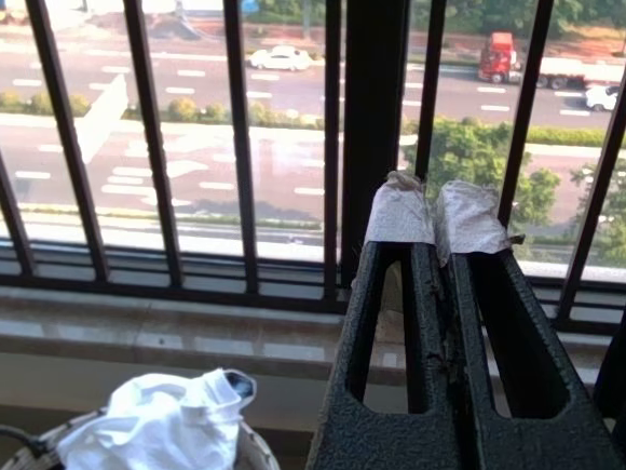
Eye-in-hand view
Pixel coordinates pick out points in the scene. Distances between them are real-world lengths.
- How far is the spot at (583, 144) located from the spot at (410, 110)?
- It's about 9.6 inches.
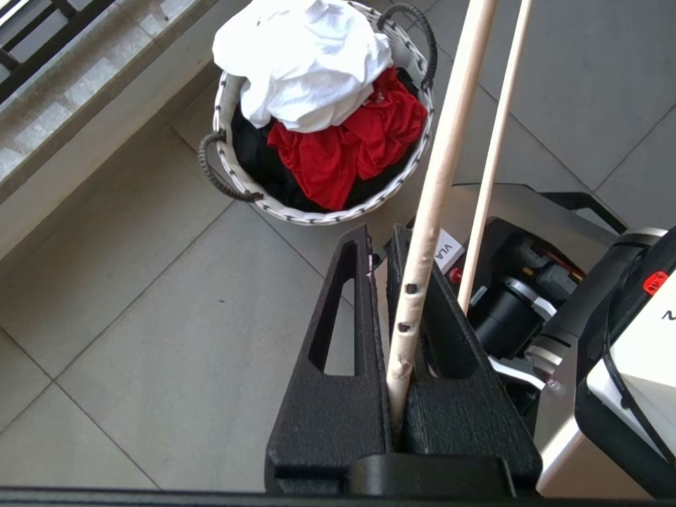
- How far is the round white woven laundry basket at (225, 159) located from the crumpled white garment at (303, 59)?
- It's about 7.9 inches.
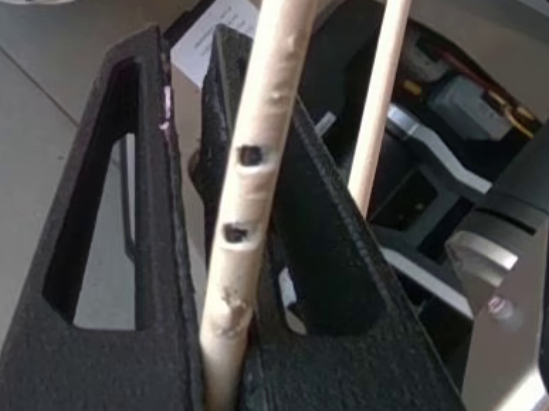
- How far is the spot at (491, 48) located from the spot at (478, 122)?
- It's about 3.8 inches.
